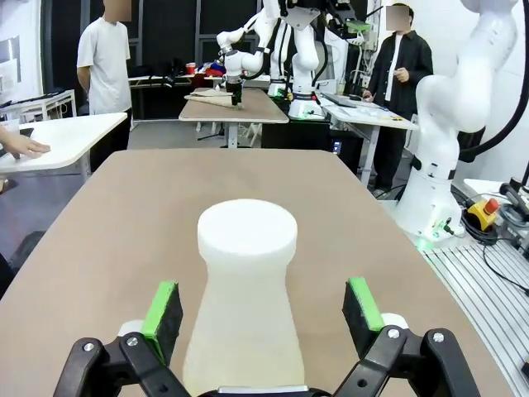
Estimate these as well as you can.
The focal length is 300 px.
the small white cap at pixel (241, 231) aperture needed (mm) = 49
measured distance the frosted conical flask at pixel (245, 343) to the small white cap at pixel (241, 231) (mm) = 68
the small white cap at pixel (241, 231) camera distance (mm) = 147
